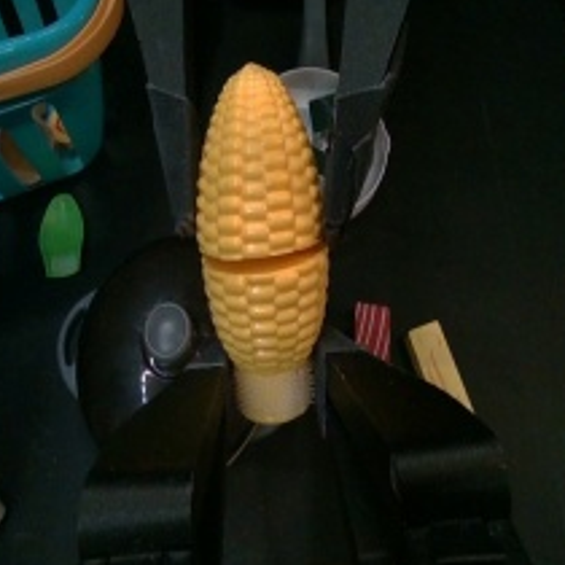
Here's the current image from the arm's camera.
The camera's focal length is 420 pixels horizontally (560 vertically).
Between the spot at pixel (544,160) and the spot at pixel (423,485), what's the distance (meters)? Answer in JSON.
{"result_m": 0.460}
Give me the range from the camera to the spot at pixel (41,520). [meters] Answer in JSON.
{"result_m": 0.302}
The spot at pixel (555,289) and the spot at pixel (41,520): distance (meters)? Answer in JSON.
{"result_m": 0.455}
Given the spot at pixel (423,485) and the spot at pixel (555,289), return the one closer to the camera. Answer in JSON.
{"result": "spot at pixel (423,485)"}
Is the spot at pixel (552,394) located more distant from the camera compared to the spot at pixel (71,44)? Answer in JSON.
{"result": true}
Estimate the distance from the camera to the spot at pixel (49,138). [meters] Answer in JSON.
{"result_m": 0.344}
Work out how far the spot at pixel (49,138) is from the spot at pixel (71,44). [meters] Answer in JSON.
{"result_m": 0.086}
